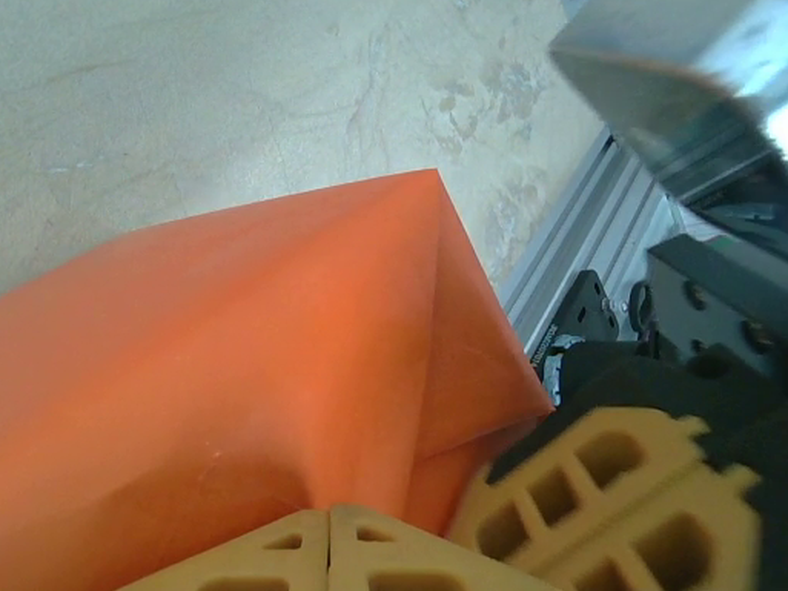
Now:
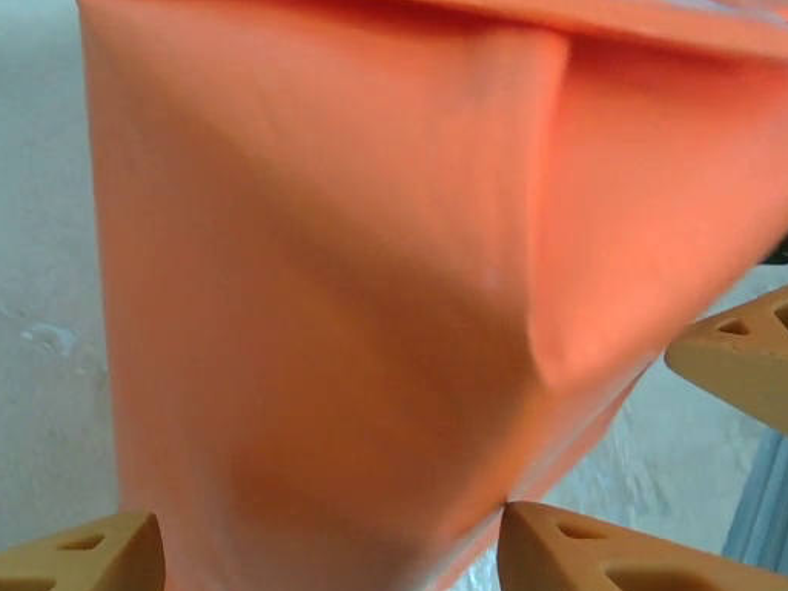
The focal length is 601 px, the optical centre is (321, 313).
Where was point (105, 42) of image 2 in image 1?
moved
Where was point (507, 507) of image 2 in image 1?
on the gripper
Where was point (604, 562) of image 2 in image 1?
on the gripper
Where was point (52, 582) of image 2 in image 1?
on the gripper
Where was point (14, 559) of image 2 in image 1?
on the gripper
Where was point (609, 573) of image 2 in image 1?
on the gripper
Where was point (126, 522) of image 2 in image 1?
on the gripper
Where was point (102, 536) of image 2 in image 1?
on the gripper
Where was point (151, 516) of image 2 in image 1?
on the gripper
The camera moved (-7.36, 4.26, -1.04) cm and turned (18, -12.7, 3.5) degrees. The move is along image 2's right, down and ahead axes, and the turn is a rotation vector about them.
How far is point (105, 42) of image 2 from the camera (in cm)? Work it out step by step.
In image 1: it moved, so can't triangulate
Depth ~ 7.2 cm
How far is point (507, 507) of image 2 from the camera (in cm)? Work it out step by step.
In image 1: it moves with the camera, so can't triangulate
Depth ~ 8.8 cm
